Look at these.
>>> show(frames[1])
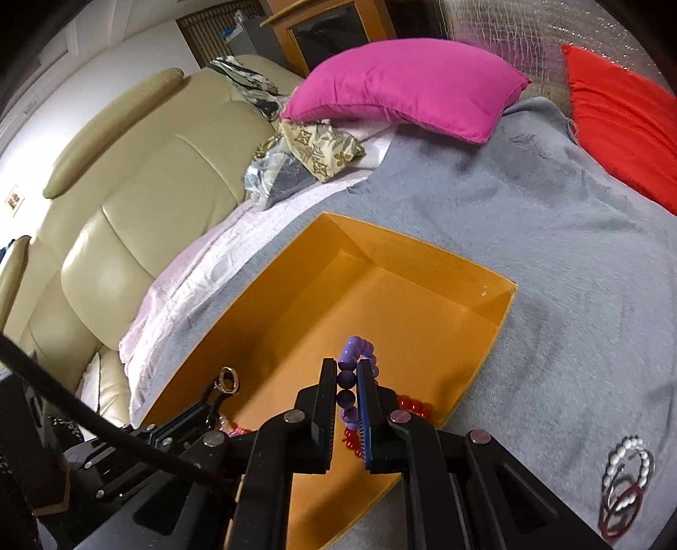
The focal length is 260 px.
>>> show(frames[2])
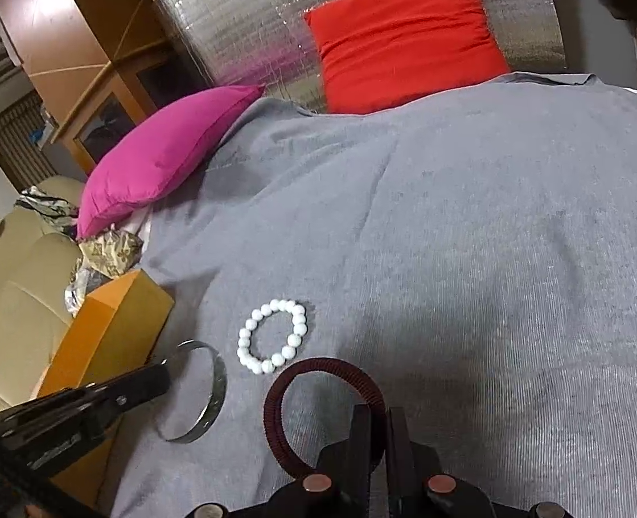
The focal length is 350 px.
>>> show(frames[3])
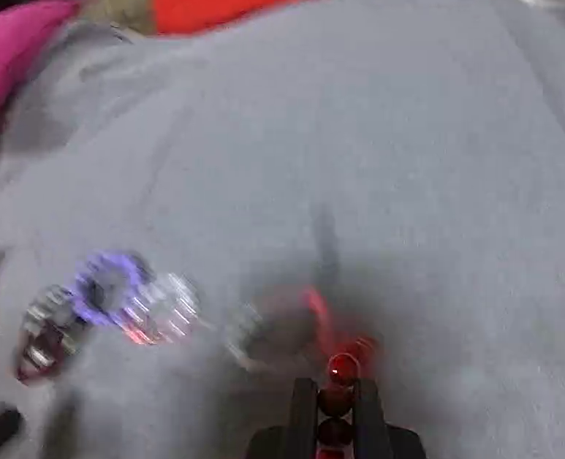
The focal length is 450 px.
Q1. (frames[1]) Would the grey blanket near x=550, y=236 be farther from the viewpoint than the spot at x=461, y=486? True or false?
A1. True

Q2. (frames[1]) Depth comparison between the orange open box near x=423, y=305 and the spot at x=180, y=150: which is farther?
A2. The spot at x=180, y=150 lies farther out.

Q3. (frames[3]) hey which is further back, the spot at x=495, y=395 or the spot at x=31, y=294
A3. My answer is the spot at x=31, y=294.

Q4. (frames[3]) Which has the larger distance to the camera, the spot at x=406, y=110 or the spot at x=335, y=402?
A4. The spot at x=406, y=110 sits farther back.

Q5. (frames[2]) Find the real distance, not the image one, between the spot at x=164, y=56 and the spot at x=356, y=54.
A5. Around 621 millimeters.

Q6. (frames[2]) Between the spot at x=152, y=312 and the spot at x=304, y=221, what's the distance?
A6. Looks like 198 millimeters.

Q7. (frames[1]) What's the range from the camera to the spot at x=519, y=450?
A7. About 137 millimeters from the camera.

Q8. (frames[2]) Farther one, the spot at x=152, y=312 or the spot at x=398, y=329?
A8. The spot at x=152, y=312 sits farther back.

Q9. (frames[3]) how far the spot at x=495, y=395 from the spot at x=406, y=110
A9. About 228 millimeters apart.

